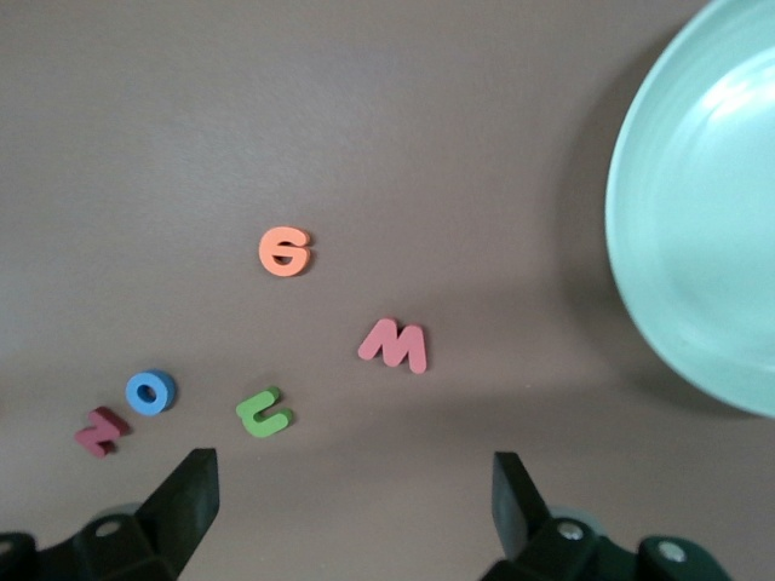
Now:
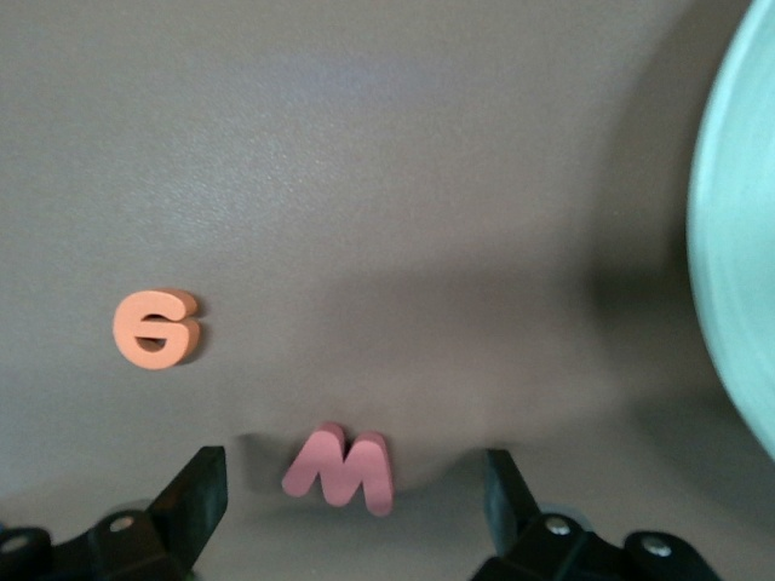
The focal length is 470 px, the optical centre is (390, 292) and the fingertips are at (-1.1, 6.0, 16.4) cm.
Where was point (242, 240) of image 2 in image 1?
[341, 198]
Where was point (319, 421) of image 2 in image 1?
[381, 315]
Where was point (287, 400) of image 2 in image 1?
[362, 302]
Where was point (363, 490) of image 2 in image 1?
[408, 358]
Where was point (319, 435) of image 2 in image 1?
[383, 321]
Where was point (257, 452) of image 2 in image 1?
[342, 335]
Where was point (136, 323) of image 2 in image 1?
[274, 246]
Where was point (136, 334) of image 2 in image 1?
[273, 253]
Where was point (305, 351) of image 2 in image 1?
[376, 271]
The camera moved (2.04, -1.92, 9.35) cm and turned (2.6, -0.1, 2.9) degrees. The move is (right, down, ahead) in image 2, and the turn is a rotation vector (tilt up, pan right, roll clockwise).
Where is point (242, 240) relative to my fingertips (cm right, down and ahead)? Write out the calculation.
Match in image 1: (341, 198)
Lens distortion: small
With the camera's turn undone = (341, 198) rotated by (-2.6, 0.1, -2.9) degrees = (338, 223)
Disparity in x = 338 - 242 = 96 px
Pixels from centre = 338 - 390 = -52 px
Depth = (focal length × move right - pixels from centre × move ahead) / disparity = (470 × 2.04 - (-52) × 9.35) / 96 = (958.8 - (-486.2)) / 96 = 1445 / 96 = 15.1 cm
Right of the camera = (x - centre x) × depth / focal length = (242 - 390) × 15.1 / 470 = -4.8 cm
Down from the camera = (y - centre y) × depth / focal length = (240 - 292) × 15.1 / 470 = -1.7 cm
Offset = (right, down, depth) - fingertips = (-4.8, -1.7, 15.1) - (-1.1, 6.0, 16.4) = (-3.7, -7.7, -1.3) cm
Between the fingers? no
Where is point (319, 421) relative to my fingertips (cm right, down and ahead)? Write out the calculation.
Match in image 1: (381, 315)
Lens distortion: small
With the camera's turn undone = (381, 315) rotated by (-2.6, 0.1, -2.9) degrees = (384, 337)
Disparity in y = 337 - 421 = -84 px
Pixels from centre = 337 - 292 = 45 px
Depth = (focal length × move down - pixels from centre × move ahead) / disparity = (470 × (-1.92) - 45 × 9.35) / (-84) = (-902.4 - 420.75) / (-84) = -1323.15 / (-84) = 15.8 cm
Right of the camera = (x - centre x) × depth / focal length = (319 - 390) × 15.8 / 470 = -2.4 cm
Down from the camera = (y - centre y) × depth / focal length = (421 - 292) × 15.8 / 470 = 4.3 cm
Offset = (right, down, depth) - fingertips = (-2.4, 4.3, 15.8) - (-1.1, 6.0, 16.4) = (-1.3, -1.7, -0.6) cm
Between the fingers? maybe
